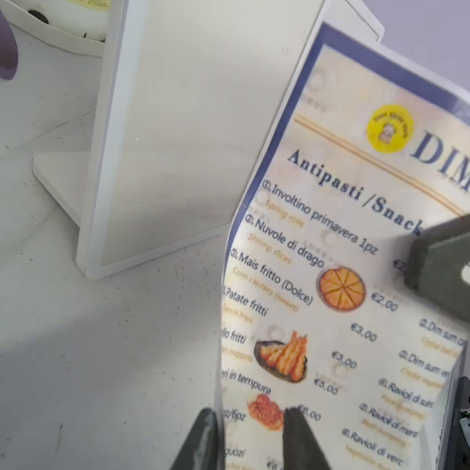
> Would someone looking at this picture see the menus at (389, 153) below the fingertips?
no
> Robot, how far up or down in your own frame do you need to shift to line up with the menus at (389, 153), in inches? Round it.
up: 3 in
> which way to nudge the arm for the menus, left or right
right
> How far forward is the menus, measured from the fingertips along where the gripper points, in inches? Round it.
1 in
